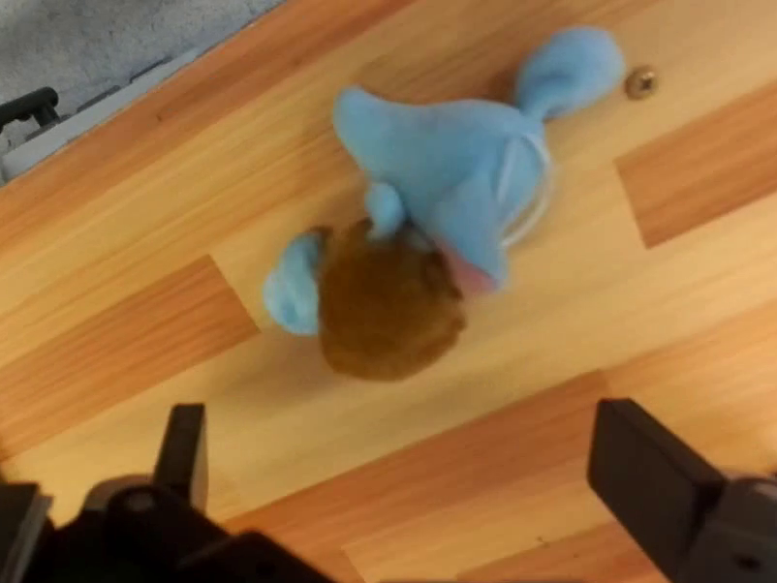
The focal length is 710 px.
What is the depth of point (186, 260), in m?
0.207
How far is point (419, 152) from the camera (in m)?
0.168
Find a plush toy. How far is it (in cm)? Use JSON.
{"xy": [452, 158], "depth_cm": 16.4}
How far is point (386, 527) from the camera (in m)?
0.248
